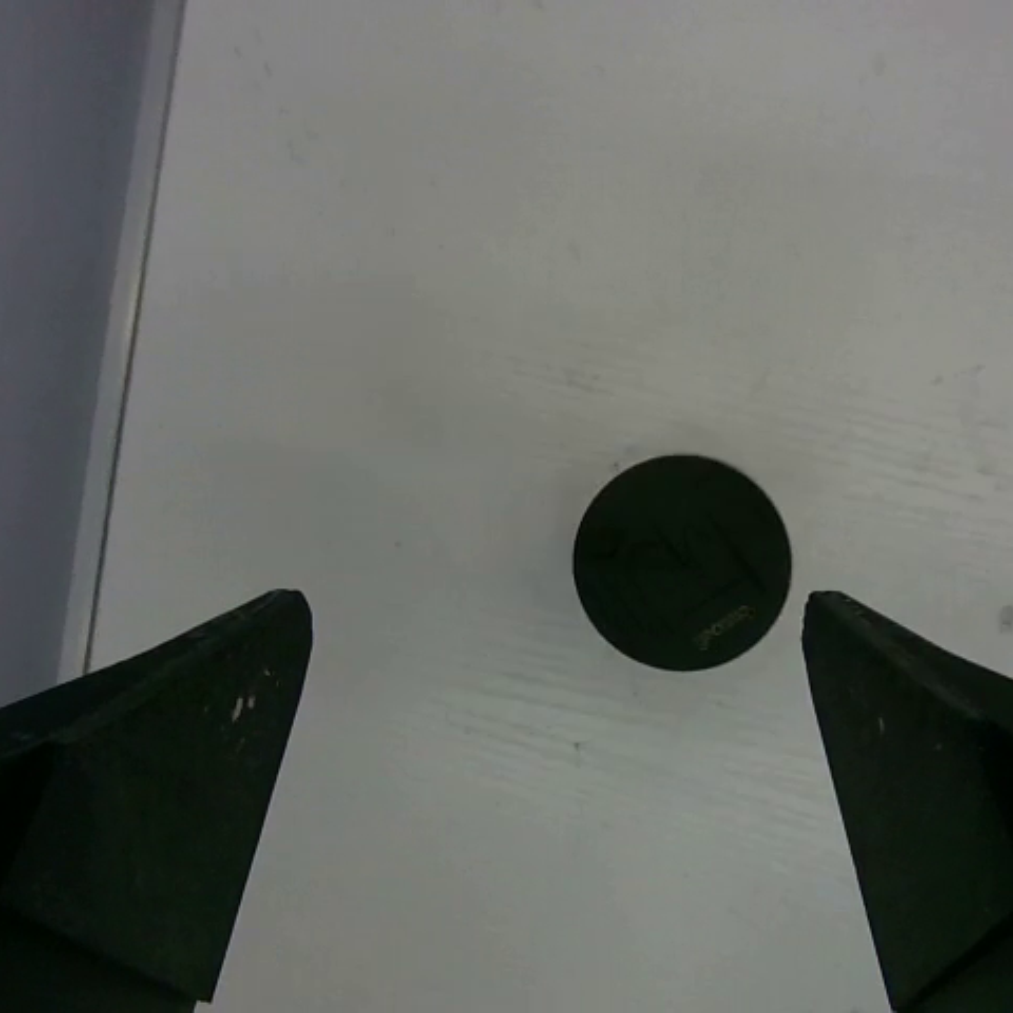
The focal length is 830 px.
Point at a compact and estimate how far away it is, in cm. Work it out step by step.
Position in the image: (682, 562)
Opposite edges: (681, 454), (681, 670)
Apparent span = 670 - 454 = 216 px
Actual span ≈ 5.7 cm
Depth = focal length * actual span / apparent span = 830 * 5.7 / 216 = 21.9 cm
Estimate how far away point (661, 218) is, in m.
0.232
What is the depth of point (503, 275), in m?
0.242
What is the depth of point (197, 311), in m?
0.259
